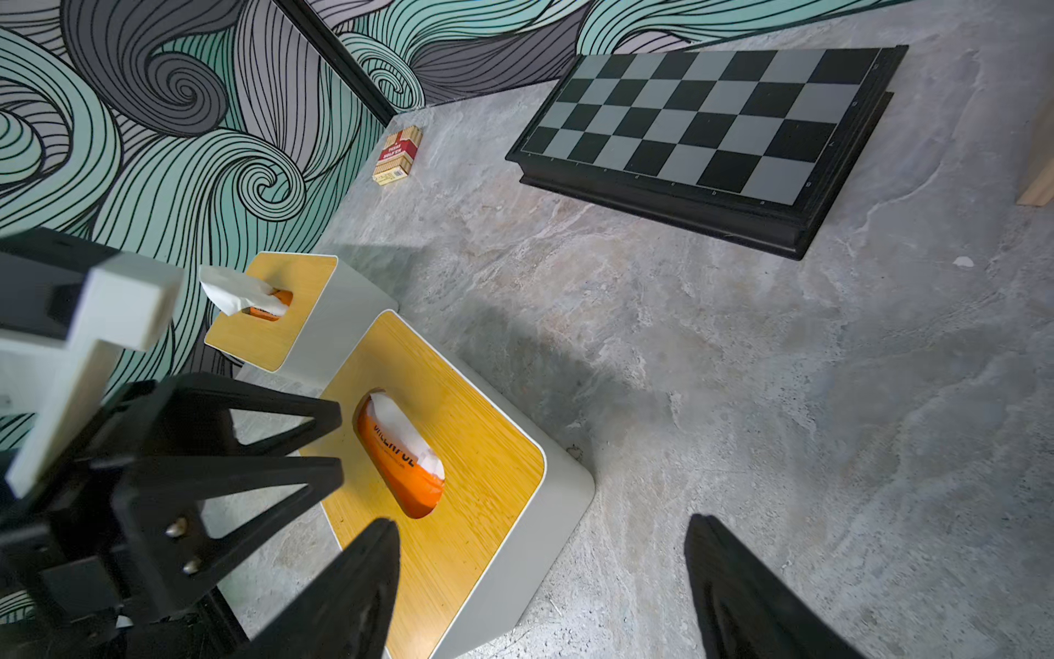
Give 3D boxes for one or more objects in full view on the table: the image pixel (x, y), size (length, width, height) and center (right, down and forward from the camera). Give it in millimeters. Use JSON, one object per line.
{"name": "black and white chessboard", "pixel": [753, 148], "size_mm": [284, 154, 39], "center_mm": [132, -166, 340]}

